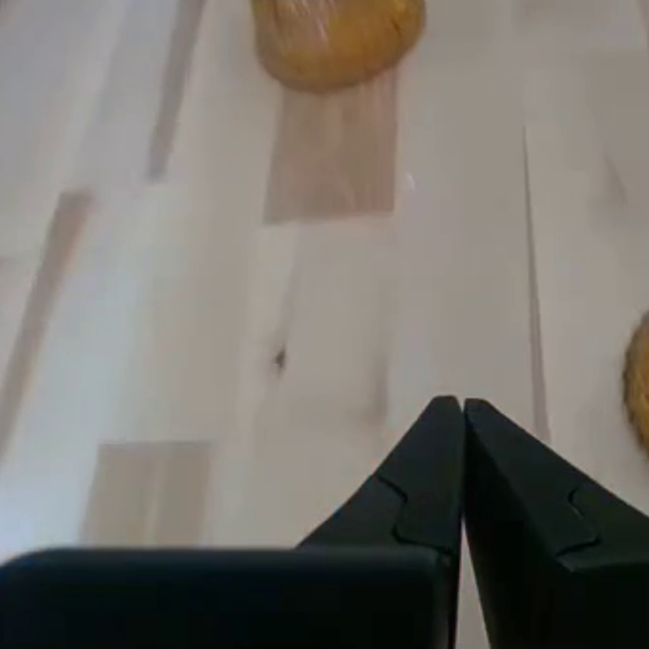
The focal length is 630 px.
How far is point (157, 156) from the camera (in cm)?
23.8
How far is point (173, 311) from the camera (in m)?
0.205
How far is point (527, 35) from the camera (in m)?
0.223
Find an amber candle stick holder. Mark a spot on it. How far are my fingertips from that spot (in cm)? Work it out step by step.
Where the fingertips would meet: pixel (463, 425), depth: about 10.9 cm
Amber candle stick holder: pixel (335, 16), depth: about 21.9 cm
Ahead = object depth - fingertip depth = 21.9 - 10.9 = 11.0 cm
Right of the fingertips: about -3.4 cm
Down from the fingertips: about -12.5 cm
Straight-line distance = sqrt(ahead^2 + right^2 + down^2) = sqrt(11.0^2 + (-3.4)^2 + (-12.5)^2) = 17.0 cm
